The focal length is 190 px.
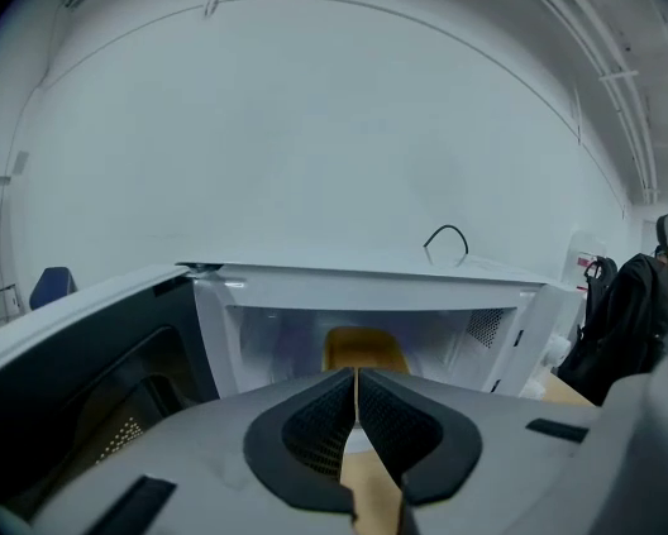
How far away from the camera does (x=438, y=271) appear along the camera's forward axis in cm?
13.1

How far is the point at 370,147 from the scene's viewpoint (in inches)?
23.08

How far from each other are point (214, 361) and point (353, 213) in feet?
1.950

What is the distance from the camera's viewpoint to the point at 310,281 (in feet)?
0.391

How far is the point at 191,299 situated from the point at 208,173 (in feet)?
2.132

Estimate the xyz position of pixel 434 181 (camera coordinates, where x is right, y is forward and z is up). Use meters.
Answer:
(0.374, 0.632, 0.331)

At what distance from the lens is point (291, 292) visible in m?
0.120

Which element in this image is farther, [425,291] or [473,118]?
[473,118]

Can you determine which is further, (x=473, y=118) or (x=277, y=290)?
(x=473, y=118)

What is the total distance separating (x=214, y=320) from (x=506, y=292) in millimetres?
244

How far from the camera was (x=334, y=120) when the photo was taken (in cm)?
55.4

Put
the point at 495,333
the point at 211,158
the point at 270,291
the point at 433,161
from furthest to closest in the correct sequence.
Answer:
the point at 433,161
the point at 211,158
the point at 495,333
the point at 270,291

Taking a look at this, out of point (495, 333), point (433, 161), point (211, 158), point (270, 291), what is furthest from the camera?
point (433, 161)

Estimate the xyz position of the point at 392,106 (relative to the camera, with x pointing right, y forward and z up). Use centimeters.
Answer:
(20.0, 55.7, 58.6)

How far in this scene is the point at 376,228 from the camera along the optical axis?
0.652m

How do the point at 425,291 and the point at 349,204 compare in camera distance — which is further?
the point at 349,204

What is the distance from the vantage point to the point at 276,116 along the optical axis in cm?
53.1

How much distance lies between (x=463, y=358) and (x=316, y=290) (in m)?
0.242

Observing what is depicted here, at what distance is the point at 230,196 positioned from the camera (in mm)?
574

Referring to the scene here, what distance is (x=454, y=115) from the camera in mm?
576

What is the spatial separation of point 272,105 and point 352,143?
0.299m

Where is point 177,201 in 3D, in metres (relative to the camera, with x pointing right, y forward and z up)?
(-0.539, 0.550, 0.228)

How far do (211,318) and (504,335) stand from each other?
27.9 centimetres
